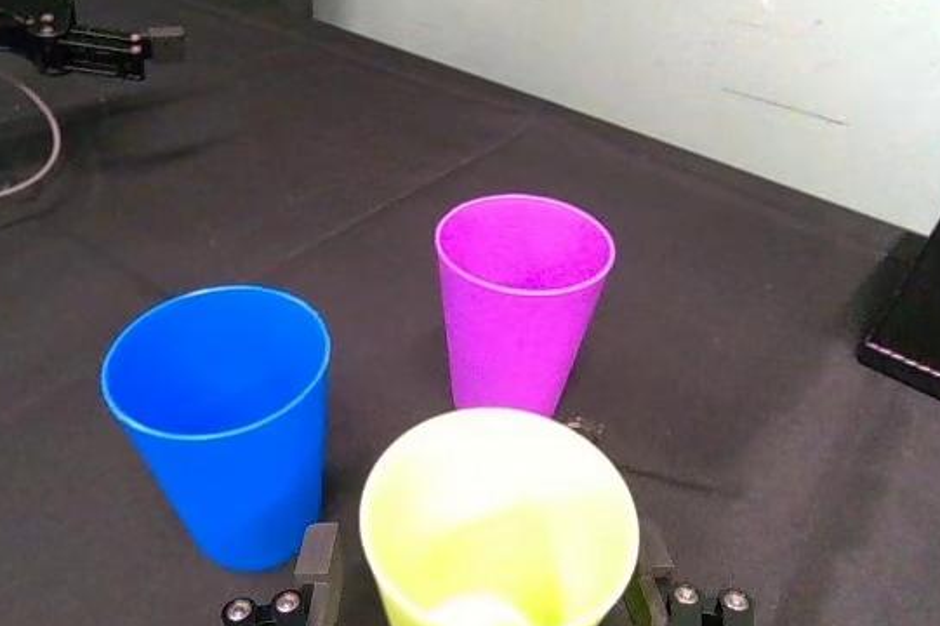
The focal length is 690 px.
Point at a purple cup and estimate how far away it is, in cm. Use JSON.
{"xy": [520, 298], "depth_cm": 22.5}
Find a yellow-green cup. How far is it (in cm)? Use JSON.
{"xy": [499, 550], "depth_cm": 18.8}
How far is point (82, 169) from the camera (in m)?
0.44
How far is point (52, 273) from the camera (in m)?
0.36
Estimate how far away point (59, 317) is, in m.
0.33
